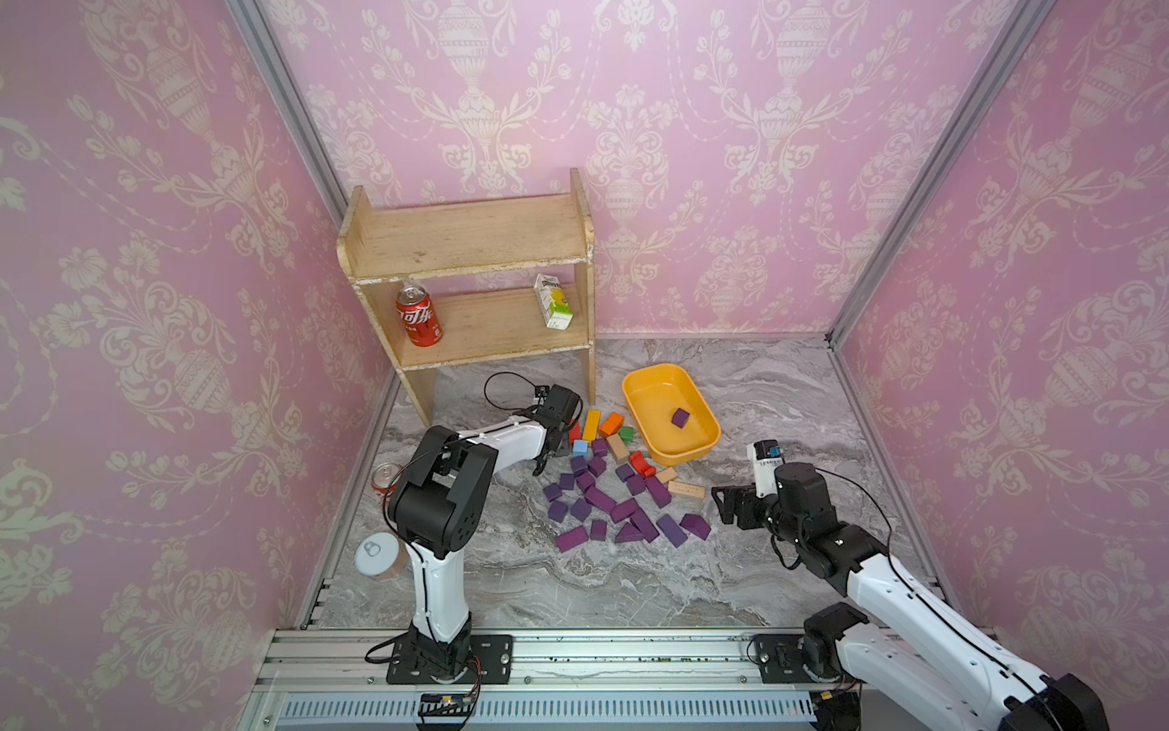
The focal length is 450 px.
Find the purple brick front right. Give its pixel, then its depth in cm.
(675, 534), 88.7 cm
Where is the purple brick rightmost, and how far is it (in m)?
(696, 524), 0.880 m
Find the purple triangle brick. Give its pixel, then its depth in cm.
(628, 533), 87.1 cm
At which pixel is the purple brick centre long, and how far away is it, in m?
(600, 500), 0.925 m
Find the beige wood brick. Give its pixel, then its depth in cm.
(618, 448), 98.9 cm
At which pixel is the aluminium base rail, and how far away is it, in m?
(562, 679), 0.741 m
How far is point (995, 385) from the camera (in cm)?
78.4
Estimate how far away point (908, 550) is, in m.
0.872
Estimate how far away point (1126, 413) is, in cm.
58.9
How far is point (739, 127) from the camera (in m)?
0.846
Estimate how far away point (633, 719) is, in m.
0.707
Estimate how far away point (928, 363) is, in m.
0.933
